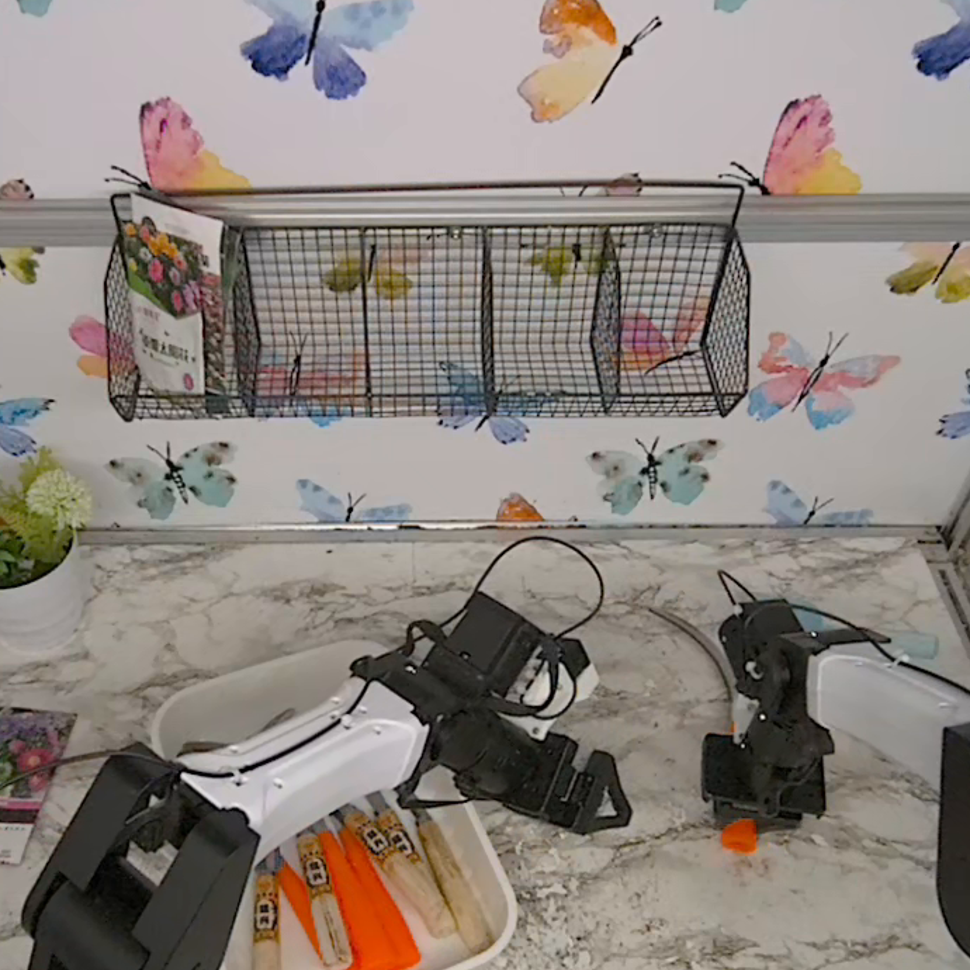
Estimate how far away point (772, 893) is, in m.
0.96
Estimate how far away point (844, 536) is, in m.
1.25
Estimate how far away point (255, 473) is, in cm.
123.2
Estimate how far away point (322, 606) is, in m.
1.17
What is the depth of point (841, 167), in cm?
94.8
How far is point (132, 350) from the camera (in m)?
0.97
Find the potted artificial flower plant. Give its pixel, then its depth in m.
(7, 543), 1.020 m
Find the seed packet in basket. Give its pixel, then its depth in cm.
(170, 259), 89.3 cm
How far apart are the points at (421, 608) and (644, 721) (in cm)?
27.2
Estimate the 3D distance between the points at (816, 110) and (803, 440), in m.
0.36
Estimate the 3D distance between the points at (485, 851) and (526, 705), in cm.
15.3
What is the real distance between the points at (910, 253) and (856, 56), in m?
0.21
